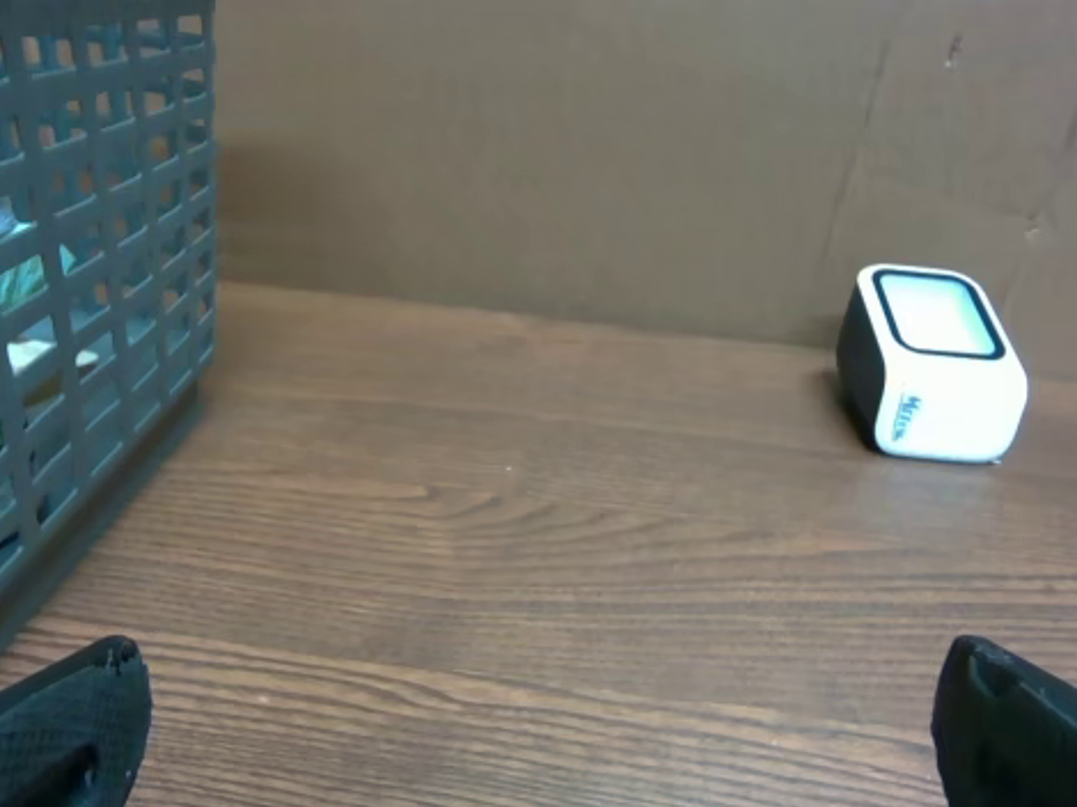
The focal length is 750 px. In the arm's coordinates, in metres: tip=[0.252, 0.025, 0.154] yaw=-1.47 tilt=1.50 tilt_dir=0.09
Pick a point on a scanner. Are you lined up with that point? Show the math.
Scanner: pixel (933, 365)
Where the gripper would land if lowered straight down: below the image
Gap right in the image ≈ 0.257 m
Gap up in the image ≈ 0.341 m
Image right, in the arm's axes = (cos(yaw), sin(yaw)) = (cos(-1.47), sin(-1.47)) = (0.101, -0.995)
Image up, in the arm's axes = (-sin(yaw), cos(yaw)) = (0.995, 0.101)
Move = gap right * image right + gap up * image up = 0.257 * (0.101, -0.995) + 0.341 * (0.995, 0.101) = (0.365, -0.221) m
Target = tip + move = (0.252, 0.025) + (0.365, -0.221) = (0.617, -0.196) m
Distance to move = sqrt(0.365^2 + (-0.221)^2) = 0.427 m
Lined up (within 0.02 m)? 0.427 >= 0.02, so no
